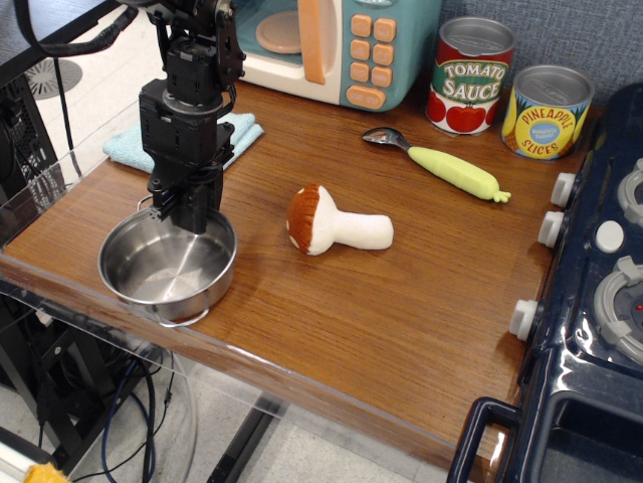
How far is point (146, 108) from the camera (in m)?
0.42
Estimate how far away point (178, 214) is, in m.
0.47
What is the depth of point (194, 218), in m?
0.45
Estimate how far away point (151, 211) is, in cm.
42.0
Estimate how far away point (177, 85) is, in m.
0.40
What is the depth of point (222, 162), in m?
0.46
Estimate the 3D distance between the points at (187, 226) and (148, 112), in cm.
9.5
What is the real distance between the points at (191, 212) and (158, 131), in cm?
6.2
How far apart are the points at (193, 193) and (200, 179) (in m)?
0.02
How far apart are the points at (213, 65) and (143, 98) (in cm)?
5.7
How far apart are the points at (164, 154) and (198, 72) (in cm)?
7.3
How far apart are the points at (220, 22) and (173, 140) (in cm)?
9.5
